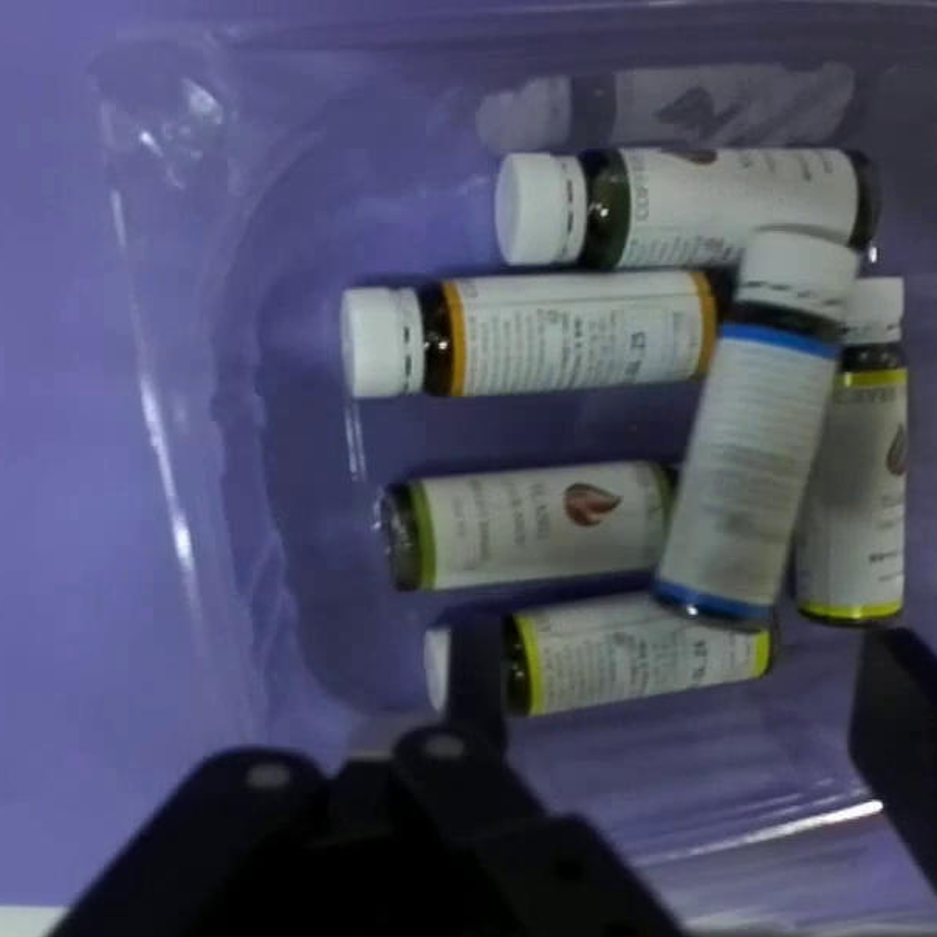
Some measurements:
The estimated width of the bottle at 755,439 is 2.4 cm.
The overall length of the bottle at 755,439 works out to 7.9 cm.
